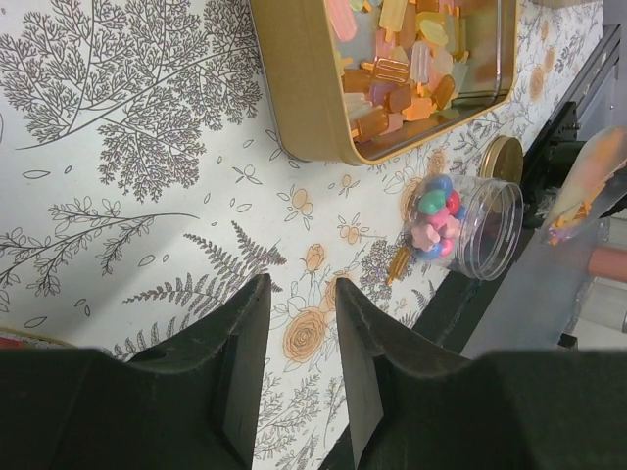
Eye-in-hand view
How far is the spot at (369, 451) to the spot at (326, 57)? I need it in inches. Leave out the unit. 6.0
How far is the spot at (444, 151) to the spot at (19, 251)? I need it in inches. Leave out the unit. 12.5
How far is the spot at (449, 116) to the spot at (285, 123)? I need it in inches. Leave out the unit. 5.2
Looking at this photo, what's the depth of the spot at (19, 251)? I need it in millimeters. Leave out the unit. 152
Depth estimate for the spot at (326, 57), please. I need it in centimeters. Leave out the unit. 16.7
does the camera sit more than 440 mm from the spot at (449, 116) No
